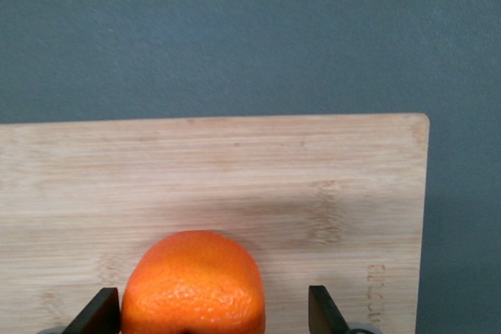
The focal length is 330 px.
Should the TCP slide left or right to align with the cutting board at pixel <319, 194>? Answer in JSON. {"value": "right"}
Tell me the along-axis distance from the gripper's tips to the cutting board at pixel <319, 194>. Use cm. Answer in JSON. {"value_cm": 1.7}
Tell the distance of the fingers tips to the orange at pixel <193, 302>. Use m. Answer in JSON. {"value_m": 0.041}
